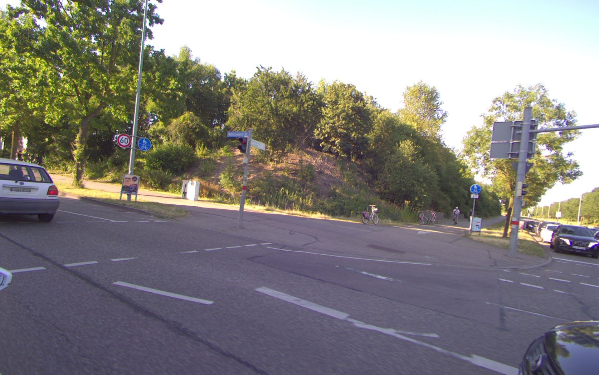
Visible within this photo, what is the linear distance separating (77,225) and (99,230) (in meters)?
0.82

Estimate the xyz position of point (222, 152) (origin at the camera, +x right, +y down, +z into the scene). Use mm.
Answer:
(-7409, -3959, 29022)

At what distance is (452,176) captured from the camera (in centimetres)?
6082

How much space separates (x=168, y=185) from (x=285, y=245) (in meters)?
16.6

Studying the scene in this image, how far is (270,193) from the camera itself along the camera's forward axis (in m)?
20.2

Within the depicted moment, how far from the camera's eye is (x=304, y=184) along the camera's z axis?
76.0 ft

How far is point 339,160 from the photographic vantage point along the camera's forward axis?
31761 millimetres

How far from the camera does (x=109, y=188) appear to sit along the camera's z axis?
20.1m

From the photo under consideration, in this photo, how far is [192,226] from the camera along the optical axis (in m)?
10.7

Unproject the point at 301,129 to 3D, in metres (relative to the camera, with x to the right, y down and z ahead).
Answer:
(0.03, -5.16, 24.98)

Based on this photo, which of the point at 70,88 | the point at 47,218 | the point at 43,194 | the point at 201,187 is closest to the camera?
the point at 43,194

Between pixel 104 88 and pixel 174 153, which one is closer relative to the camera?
pixel 104 88

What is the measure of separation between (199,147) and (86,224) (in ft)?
70.4

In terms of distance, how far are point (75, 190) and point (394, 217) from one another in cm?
2091

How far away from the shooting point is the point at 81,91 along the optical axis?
1693 cm

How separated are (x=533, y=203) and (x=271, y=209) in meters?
58.2

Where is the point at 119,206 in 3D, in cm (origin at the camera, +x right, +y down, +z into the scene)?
(-731, 39, 1242)

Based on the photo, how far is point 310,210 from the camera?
1995 cm

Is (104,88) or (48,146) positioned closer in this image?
(104,88)

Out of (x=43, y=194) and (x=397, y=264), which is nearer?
(x=43, y=194)

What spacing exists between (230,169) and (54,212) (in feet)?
50.5

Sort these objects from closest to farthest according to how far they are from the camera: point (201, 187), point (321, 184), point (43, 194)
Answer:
1. point (43, 194)
2. point (201, 187)
3. point (321, 184)

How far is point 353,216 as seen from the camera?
20565 millimetres
